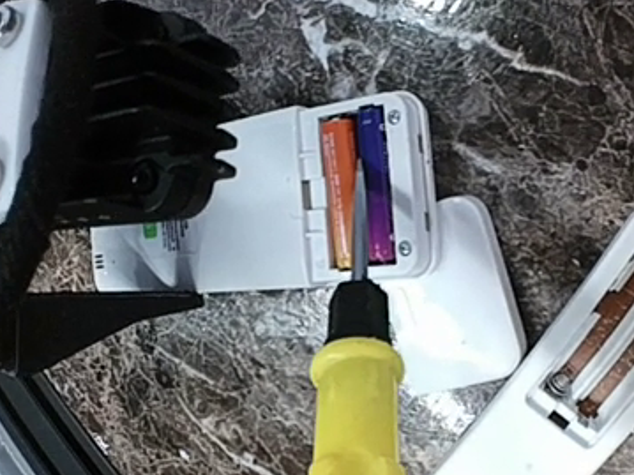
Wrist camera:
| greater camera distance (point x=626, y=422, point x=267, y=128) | Point x=267, y=128. |
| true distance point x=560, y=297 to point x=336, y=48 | 0.106 m. |
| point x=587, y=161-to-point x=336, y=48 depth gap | 0.034 m. |
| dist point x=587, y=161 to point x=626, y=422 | 0.074 m. |
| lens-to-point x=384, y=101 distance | 0.165 m. |
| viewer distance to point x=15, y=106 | 0.084 m. |
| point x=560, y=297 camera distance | 0.165 m. |
